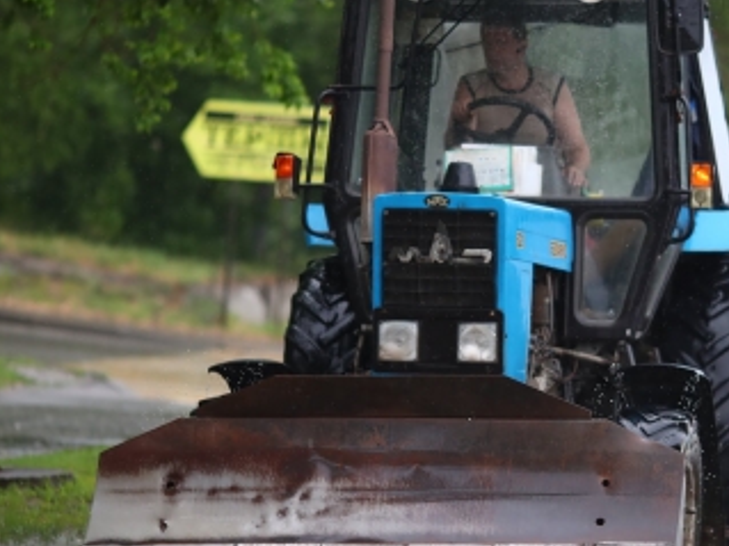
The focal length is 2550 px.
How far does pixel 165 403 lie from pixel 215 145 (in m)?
8.65

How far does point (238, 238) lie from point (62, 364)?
15651mm

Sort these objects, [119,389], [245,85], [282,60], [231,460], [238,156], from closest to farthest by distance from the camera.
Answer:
[231,460] < [282,60] < [119,389] < [238,156] < [245,85]

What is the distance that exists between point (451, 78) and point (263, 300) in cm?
2128

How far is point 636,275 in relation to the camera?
1019 cm

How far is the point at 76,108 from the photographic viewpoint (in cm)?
3423

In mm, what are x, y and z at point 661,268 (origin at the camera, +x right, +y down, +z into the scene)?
(1198, -19, 10246)

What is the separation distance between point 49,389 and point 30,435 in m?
4.17

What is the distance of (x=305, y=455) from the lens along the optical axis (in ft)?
29.2

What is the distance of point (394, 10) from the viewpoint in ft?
34.0

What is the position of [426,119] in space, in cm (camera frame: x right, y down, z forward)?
(25, -62, 1032)

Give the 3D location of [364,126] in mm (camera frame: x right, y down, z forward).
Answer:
(0, -605, 10564)

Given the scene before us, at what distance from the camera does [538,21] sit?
34.0 feet

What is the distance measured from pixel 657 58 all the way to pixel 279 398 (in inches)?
92.6

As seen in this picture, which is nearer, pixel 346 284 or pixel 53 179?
pixel 346 284

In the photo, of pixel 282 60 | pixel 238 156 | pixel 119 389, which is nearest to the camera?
pixel 282 60

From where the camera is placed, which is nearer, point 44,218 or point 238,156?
point 238,156

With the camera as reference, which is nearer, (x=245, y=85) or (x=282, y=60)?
(x=282, y=60)

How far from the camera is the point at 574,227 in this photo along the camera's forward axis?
33.3 ft

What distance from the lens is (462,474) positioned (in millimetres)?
8855

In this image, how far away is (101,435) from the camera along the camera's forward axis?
1687 cm

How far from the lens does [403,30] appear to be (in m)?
10.5

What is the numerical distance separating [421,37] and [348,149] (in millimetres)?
572
